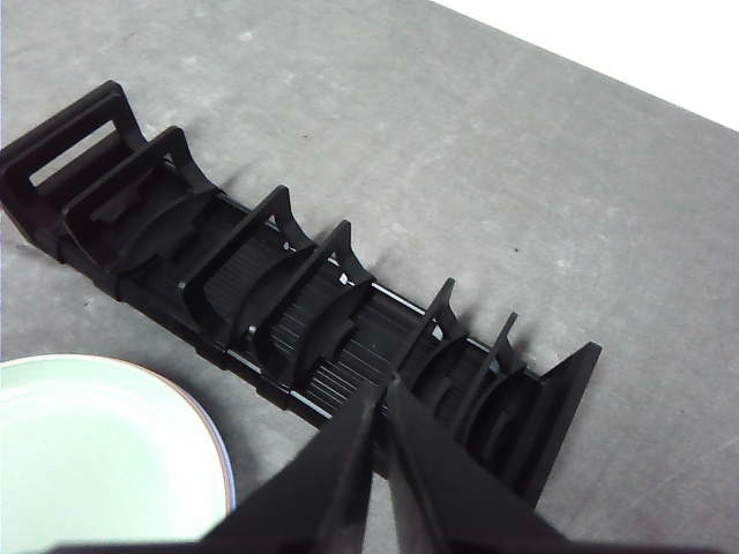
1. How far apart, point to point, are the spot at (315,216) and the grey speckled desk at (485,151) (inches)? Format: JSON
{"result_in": 7.3}
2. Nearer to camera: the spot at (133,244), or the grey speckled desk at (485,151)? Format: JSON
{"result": "spot at (133,244)"}
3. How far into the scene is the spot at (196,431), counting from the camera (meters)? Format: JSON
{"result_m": 0.318}
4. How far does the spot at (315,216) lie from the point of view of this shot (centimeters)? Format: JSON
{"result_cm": 44.5}
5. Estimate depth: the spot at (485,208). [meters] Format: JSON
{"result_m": 0.469}
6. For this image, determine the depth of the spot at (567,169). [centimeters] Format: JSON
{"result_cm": 50.7}
